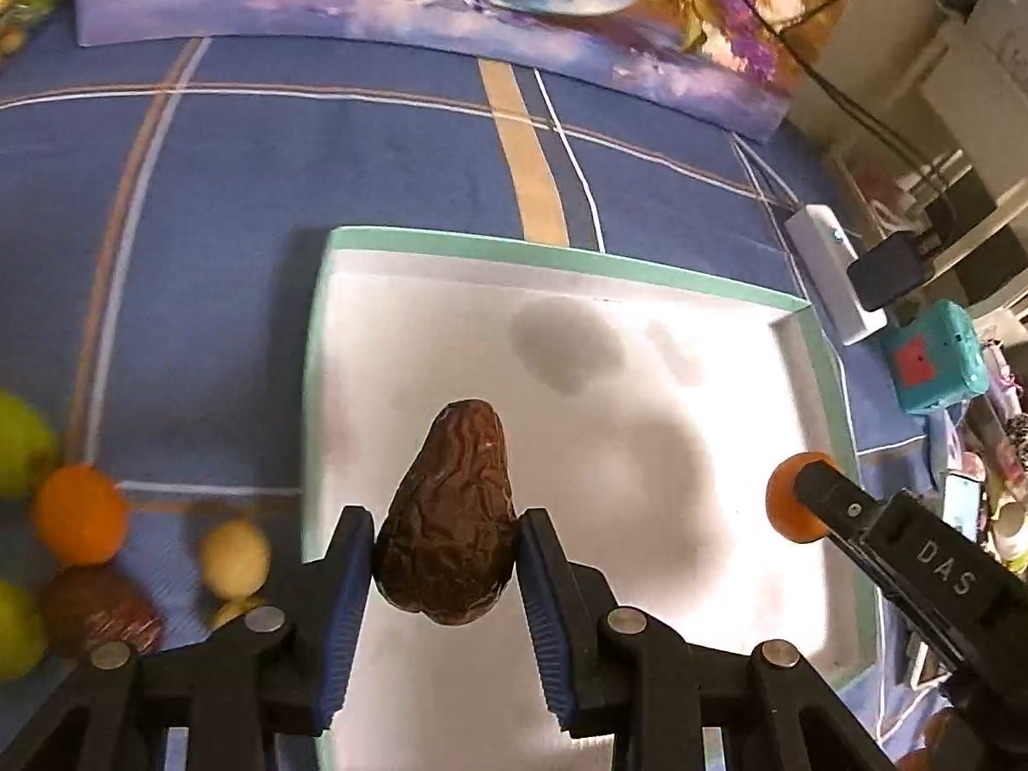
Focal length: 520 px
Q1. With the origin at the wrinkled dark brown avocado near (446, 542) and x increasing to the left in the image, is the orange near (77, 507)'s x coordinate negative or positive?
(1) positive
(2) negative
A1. (1)

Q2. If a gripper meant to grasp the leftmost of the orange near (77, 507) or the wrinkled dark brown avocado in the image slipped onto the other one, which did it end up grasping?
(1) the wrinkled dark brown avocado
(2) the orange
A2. (1)

